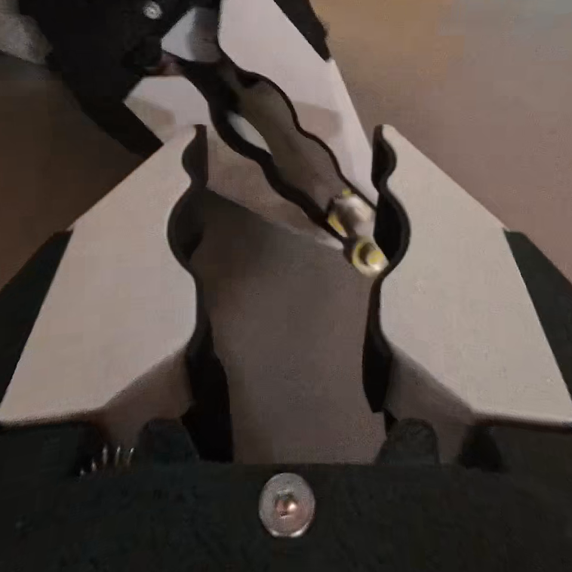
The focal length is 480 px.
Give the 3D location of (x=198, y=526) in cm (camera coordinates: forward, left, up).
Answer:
(5.6, 0.9, -2.3)

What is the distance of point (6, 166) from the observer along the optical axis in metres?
0.197

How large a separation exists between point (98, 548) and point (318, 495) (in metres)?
0.022

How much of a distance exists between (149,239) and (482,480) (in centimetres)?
6.5

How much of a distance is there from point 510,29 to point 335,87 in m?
0.238

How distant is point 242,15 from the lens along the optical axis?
0.149 metres

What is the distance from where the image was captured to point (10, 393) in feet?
0.232

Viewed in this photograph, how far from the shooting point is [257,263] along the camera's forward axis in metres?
0.200

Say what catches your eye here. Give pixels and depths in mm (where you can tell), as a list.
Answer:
- nut (366, 255)
- brown table (556, 125): 272 mm

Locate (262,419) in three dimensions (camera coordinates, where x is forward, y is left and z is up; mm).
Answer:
(178, 8, -41)

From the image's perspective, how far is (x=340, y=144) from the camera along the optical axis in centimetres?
16.6

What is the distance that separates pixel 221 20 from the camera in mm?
151

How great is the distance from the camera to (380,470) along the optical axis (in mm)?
59

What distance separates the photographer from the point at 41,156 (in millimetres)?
202
